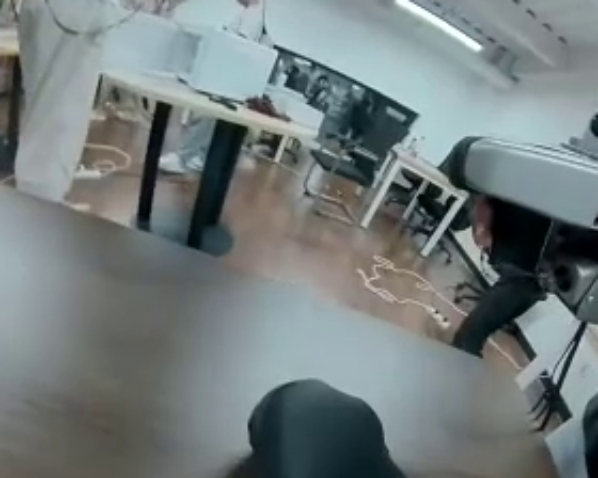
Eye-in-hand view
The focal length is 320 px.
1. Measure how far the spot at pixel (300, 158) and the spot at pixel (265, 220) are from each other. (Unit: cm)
212.7 centimetres
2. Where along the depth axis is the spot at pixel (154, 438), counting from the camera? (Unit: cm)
14.0 centimetres
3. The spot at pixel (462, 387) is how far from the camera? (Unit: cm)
26.3 centimetres
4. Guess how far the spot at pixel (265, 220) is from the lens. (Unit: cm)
243.0 centimetres
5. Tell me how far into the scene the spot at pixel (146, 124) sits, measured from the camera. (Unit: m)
3.355 metres
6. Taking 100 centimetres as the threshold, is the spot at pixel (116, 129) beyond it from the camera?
yes
